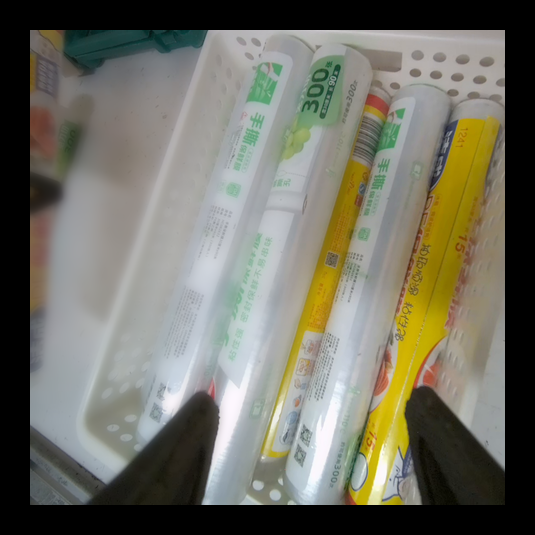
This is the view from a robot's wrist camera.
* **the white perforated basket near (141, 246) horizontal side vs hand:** left
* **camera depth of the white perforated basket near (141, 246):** 23.6 cm
